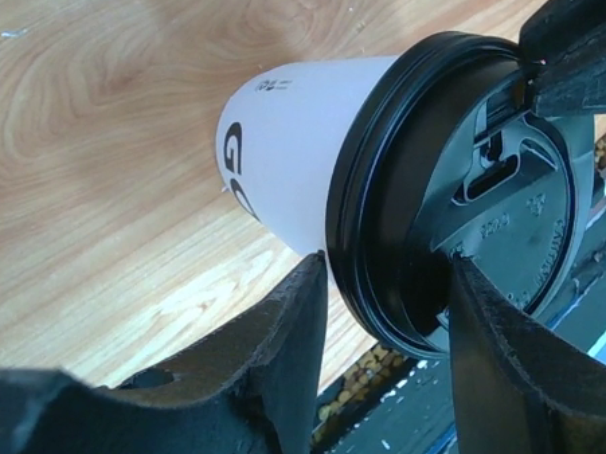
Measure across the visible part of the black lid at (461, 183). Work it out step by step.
True size ≈ 6.9 cm
Edge pixels: (328, 245), (566, 135)
Size in pixels = sqrt((566 - 328)^2 + (245 - 135)^2) = 262 px
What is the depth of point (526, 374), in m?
0.077
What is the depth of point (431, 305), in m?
0.144
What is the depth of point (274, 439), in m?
0.071
